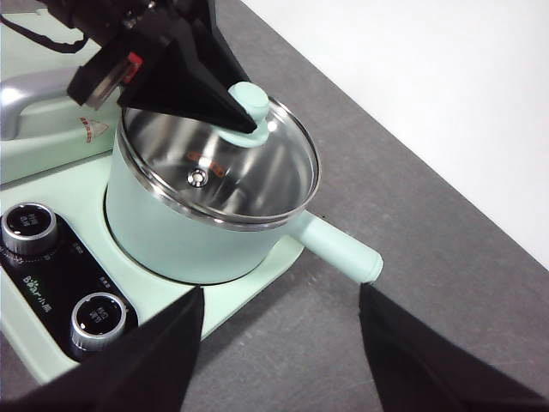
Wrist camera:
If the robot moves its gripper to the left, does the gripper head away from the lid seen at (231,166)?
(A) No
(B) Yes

(A)

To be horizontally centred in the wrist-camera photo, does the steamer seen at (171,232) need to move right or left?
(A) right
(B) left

(A)

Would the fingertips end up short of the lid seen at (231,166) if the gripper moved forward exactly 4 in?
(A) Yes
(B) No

(A)

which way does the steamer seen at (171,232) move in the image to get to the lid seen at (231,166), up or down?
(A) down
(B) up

(B)

